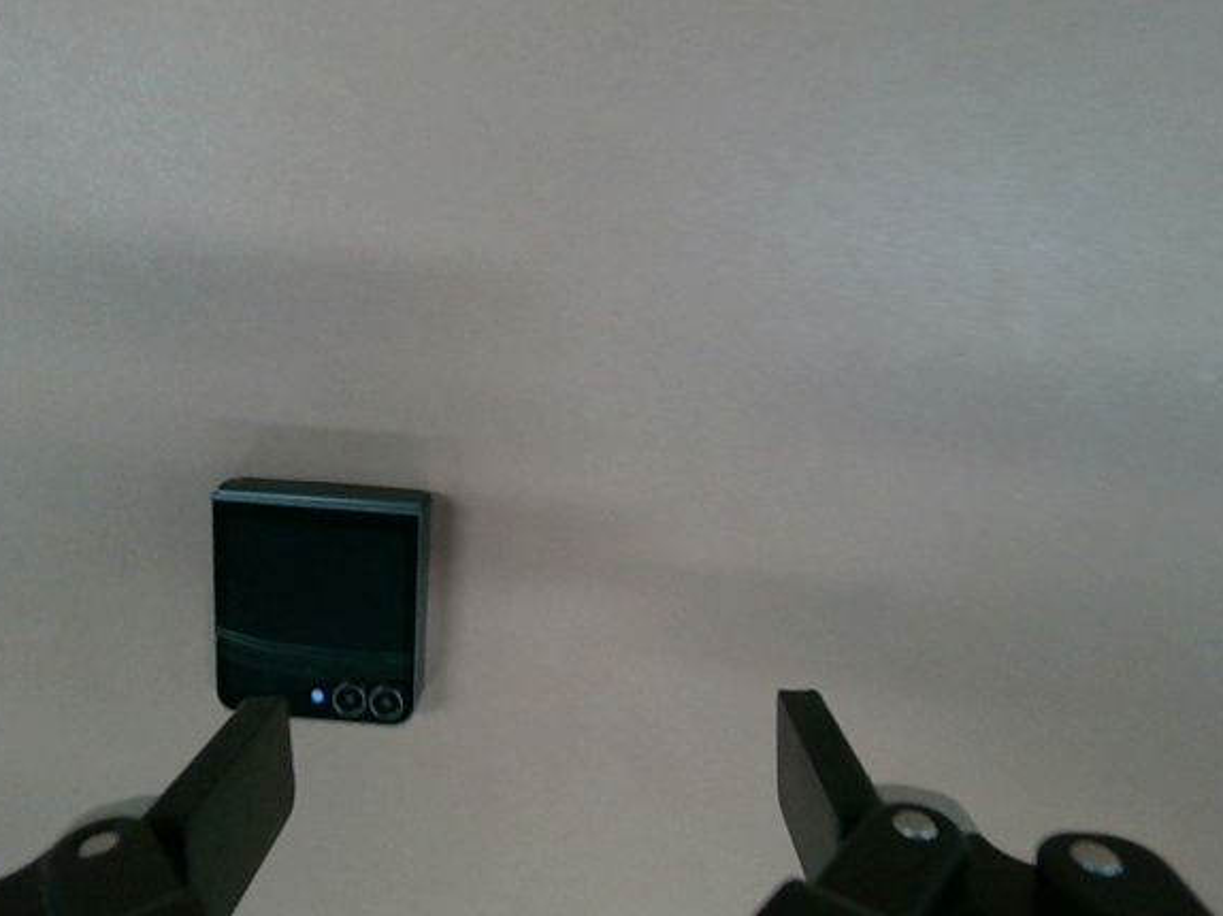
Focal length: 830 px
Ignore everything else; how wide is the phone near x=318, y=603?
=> 70 mm
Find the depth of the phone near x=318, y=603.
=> 277 mm
